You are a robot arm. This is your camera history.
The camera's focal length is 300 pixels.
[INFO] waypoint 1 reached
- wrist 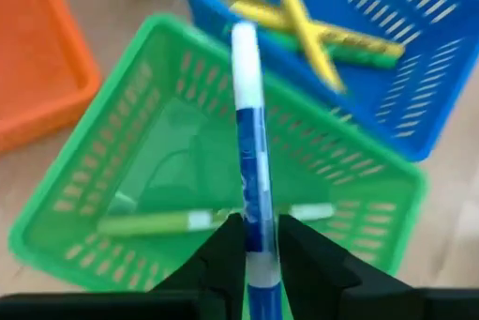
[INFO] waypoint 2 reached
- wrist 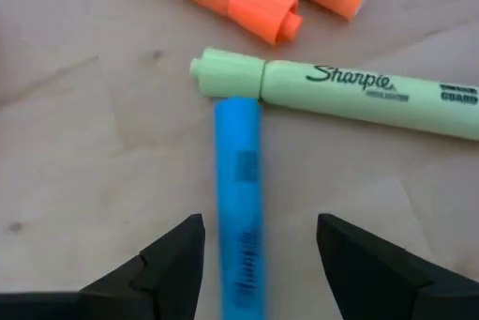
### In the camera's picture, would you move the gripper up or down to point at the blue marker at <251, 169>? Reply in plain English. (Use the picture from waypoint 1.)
The gripper should go up.

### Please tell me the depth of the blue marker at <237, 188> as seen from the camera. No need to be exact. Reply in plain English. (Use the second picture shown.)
That's 0.11 m.

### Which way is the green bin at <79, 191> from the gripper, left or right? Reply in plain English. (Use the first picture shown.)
Left.

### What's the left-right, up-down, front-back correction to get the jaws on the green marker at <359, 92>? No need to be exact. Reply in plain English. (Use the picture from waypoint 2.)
Shift 0.04 m to the right, 0.05 m up and 0.02 m forward.

